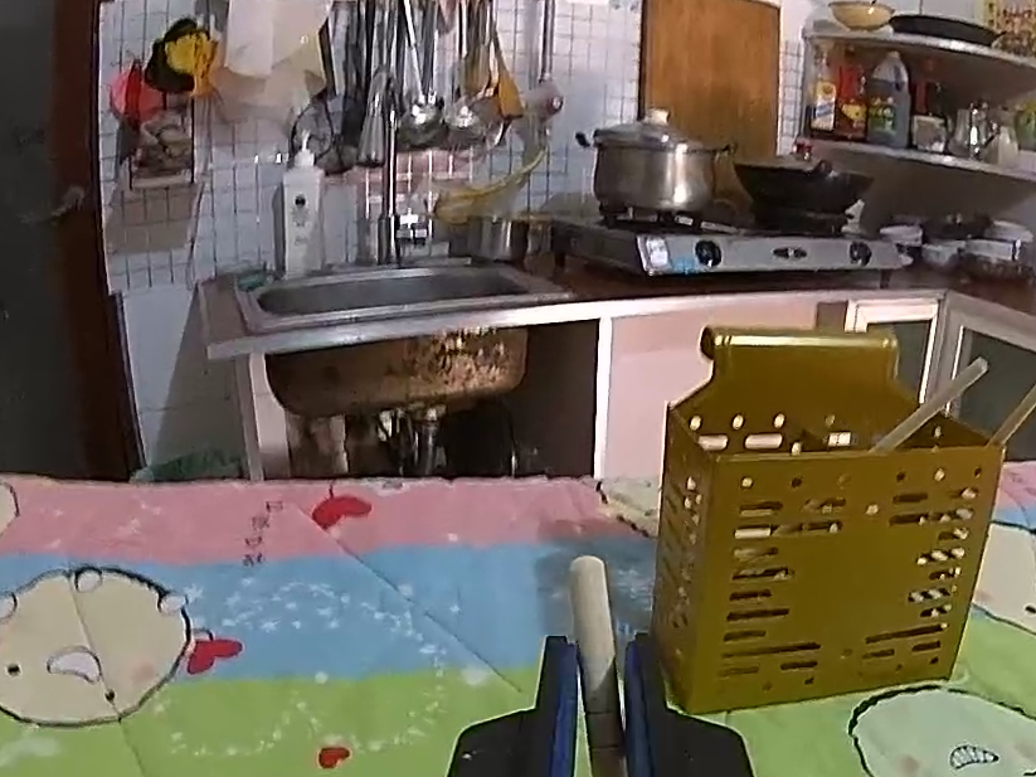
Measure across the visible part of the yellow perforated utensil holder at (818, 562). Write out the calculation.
Actual size ≈ 18.5 cm
Edges: (819, 697), (838, 333)
Size in the image = √((838 − 819)² + (697 − 333)²) = 364 px
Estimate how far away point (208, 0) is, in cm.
116.8
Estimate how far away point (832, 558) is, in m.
0.338
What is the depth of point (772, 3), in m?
1.826
